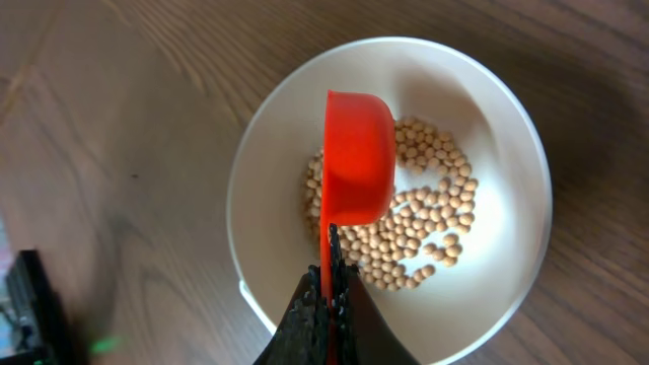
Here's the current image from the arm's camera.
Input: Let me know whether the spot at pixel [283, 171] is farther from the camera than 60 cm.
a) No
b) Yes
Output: a
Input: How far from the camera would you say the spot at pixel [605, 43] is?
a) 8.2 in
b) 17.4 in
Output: a
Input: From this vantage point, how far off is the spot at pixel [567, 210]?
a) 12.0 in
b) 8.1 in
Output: b
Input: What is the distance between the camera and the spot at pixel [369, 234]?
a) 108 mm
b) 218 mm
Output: b
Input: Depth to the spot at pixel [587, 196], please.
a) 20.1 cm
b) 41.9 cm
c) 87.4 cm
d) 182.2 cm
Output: a
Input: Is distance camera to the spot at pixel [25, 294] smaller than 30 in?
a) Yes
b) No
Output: a
